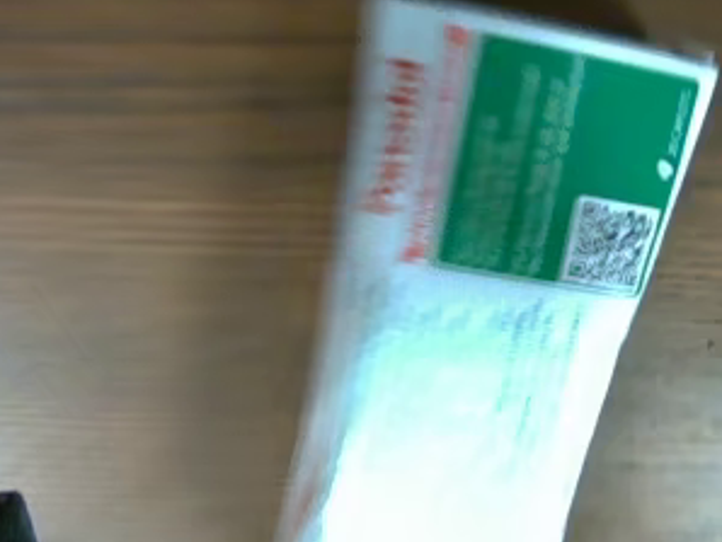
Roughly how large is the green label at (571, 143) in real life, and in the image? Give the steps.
True size: about 3.3 cm
Edges: (542, 280), (590, 60)
Size in the image = sqrt((590 - 542)^2 + (280 - 60)^2) = 225 px
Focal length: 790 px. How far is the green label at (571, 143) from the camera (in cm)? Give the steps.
Depth = focal length * true size / size in the image = 790 * 3.3 / 225 = 11.6 cm
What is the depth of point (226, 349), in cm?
15.6
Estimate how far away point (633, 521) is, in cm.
17.3
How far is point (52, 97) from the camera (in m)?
0.139
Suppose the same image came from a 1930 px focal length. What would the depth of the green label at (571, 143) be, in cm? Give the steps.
Depth = focal length * true size / size in the image = 1930 * 3.3 / 225 = 28.3 cm
